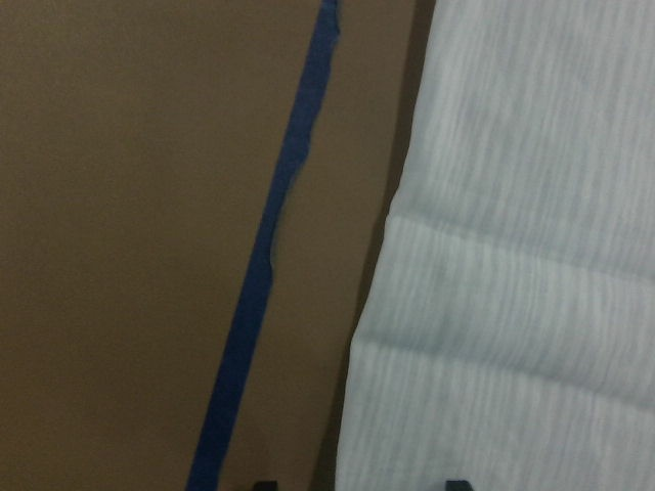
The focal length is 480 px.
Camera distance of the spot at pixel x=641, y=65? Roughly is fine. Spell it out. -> One hundred seventy-two millimetres
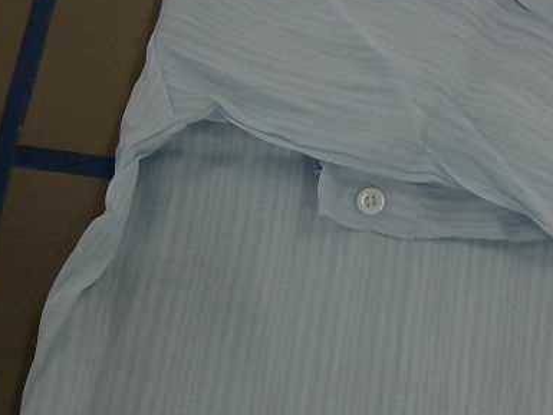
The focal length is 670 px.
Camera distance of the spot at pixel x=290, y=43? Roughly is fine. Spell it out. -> Three hundred sixteen millimetres
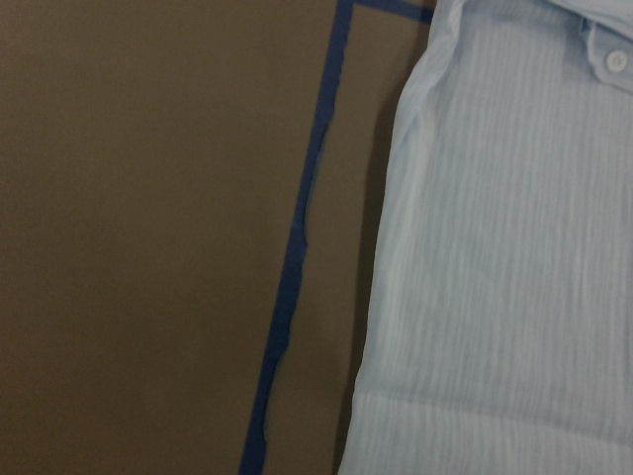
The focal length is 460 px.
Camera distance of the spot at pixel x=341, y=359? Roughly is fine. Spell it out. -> Two hundred eight millimetres
